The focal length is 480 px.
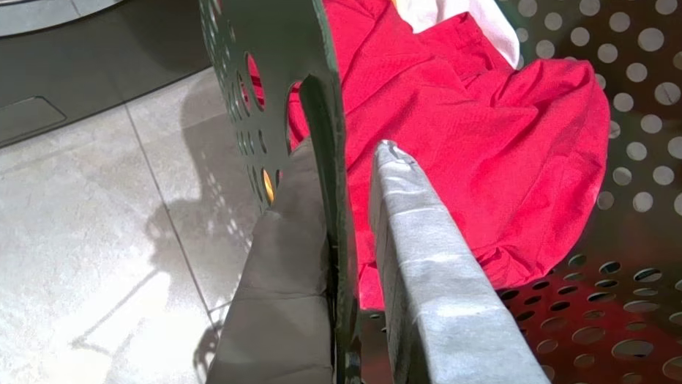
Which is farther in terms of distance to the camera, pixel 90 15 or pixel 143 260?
pixel 143 260

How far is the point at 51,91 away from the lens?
2.245 feet

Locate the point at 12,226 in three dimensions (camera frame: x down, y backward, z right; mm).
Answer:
(60, -795, -577)

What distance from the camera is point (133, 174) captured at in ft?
2.767

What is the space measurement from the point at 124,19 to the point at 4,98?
0.733ft

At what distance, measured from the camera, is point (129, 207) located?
0.834 m

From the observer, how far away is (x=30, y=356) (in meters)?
0.770

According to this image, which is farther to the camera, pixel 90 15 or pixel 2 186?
pixel 2 186

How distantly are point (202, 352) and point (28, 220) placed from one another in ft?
1.266

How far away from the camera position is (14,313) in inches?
30.54

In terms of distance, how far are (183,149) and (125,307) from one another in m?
0.299

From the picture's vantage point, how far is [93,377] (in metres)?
0.781

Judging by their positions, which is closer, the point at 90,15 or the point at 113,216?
the point at 90,15

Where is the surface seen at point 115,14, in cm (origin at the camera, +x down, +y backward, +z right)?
(-22.5, -58.0, -28.6)

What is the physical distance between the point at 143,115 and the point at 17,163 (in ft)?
0.774

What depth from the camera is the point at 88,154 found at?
0.835 meters

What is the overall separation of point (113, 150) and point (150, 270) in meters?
0.229

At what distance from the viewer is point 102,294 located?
2.639ft

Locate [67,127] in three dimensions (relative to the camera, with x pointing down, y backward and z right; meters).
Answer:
(-0.119, -0.836, -0.501)

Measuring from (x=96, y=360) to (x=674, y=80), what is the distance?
86.2cm

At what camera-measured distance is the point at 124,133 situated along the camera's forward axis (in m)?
0.851
